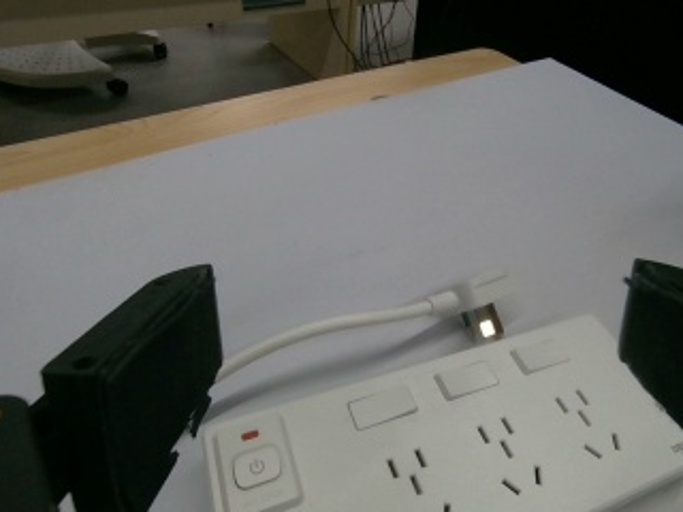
> Please tell me the depth of point x=523, y=220 as seen from the camera. Report lengths in centimetres. No need to be exact. Spell it out.
Thirty-four centimetres.
> Which one is deeper in the image, point x=643, y=395 or point x=261, y=90?
Point x=261, y=90.
> Point x=368, y=178 — depth? Report lengths in centimetres. No need to be exact. Spell it out.
Thirty-seven centimetres.
> Which one is closer to the lens, point x=669, y=470 or point x=568, y=165, in this image?
Point x=669, y=470.
> Report the point-to-point distance between point x=568, y=165 and point x=669, y=470. Report lengths in centimetres. No need to be exact. Spell it out.
Twenty-eight centimetres.
> Please tell me the depth of point x=438, y=408 as seen from the camera. Report lengths in centimetres. No need to be exact. Spell it out.
Twenty-one centimetres.
> Using depth, how far is point x=643, y=395 from point x=438, y=408? Report lengths in centimetres. No need to be exact. Spell it out.
Ten centimetres.
